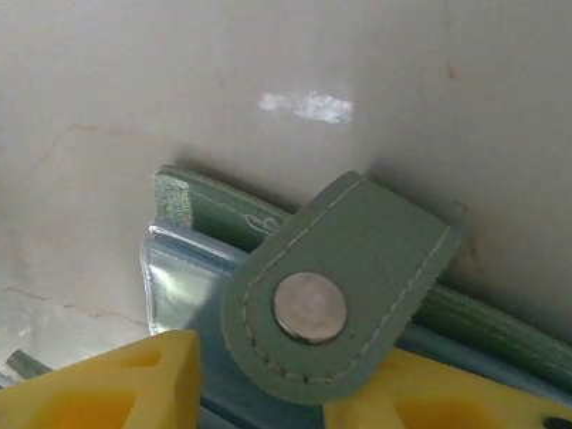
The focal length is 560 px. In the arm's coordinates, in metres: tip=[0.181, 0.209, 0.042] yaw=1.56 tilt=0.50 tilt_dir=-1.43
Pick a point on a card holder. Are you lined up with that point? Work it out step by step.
Card holder: pixel (216, 208)
Where the gripper would land: (332, 251)
Gap right in the picture: about -0.022 m
Gap up in the picture: about 0.010 m
Picture right, in the arm's axes = (cos(yaw), sin(yaw)) = (cos(1.56), sin(1.56)) = (0.011, 1.000)
Picture up, in the arm's axes = (-sin(yaw), cos(yaw)) = (-1.000, 0.011)
Move = gap right * picture right + gap up * picture up = -0.022 * (0.011, 1.000) + 0.010 * (-1.000, 0.011) = (-0.010, -0.022) m
Goal = tip + move = (0.181, 0.209) + (-0.010, -0.022) = (0.171, 0.187) m
Distance to move = sqrt((-0.010)^2 + (-0.022)^2) = 0.024 m
Lined up (within 0.02 m)? 0.024 >= 0.02, so no
